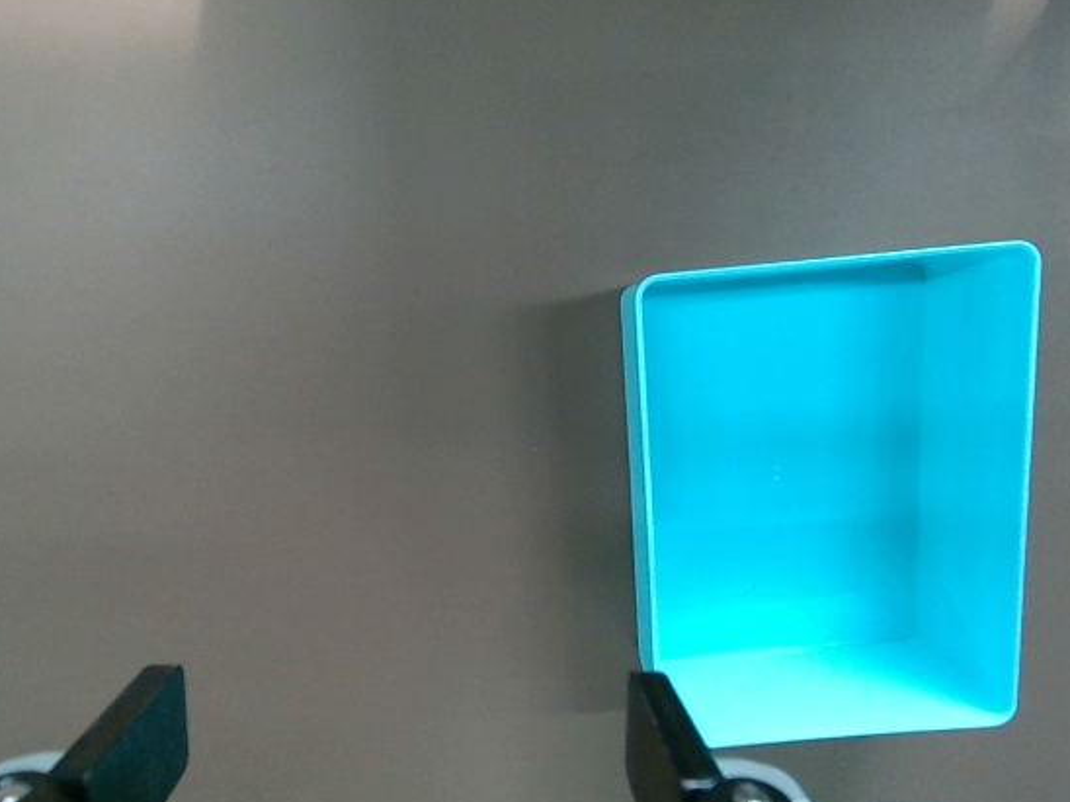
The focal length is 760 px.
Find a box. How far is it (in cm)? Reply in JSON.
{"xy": [830, 410], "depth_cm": 56.3}
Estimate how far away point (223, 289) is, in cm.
55.6
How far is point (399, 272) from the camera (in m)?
0.551
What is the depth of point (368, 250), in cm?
54.9
